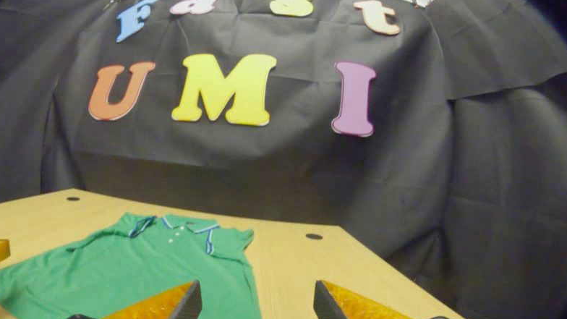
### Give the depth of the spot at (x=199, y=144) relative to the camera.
75.0 cm

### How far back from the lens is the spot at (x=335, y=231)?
73.3 cm

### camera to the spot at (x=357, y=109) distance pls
76.8 cm

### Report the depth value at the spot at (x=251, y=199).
77.3 cm

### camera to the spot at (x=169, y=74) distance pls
77.6 cm

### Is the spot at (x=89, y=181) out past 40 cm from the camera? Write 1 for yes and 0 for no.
1

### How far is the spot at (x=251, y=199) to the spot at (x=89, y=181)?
70.1 cm

